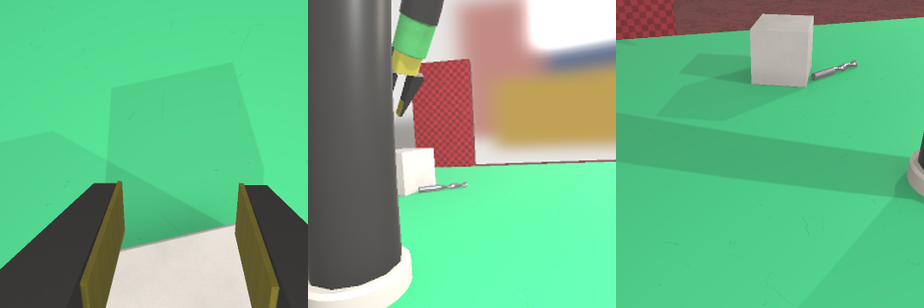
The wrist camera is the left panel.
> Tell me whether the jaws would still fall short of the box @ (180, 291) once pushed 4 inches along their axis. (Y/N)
N.
